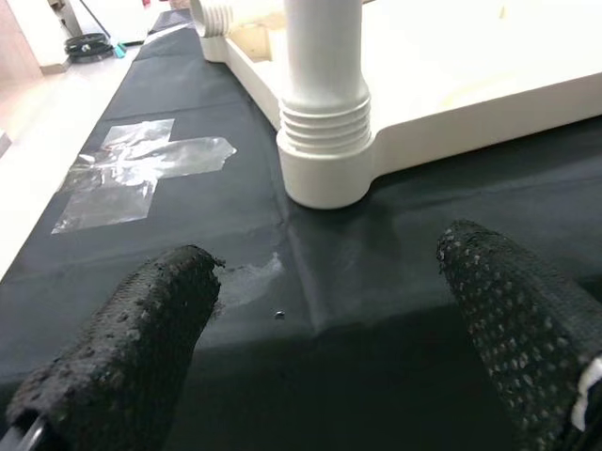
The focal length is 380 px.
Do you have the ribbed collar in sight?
yes

